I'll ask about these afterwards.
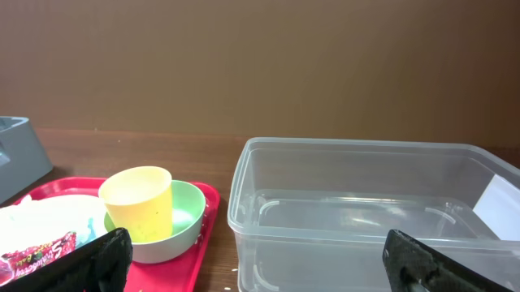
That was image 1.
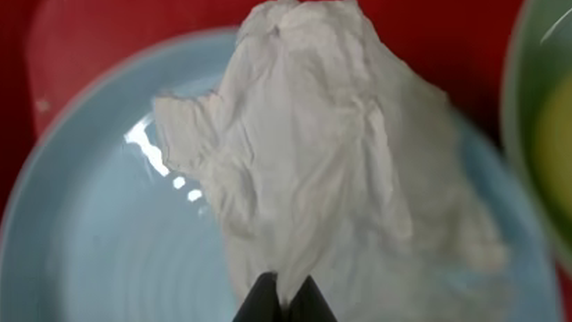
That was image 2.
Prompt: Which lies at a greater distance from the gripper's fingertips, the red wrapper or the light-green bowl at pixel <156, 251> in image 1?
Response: the red wrapper

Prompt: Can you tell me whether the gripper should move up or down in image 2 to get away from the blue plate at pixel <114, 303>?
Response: up

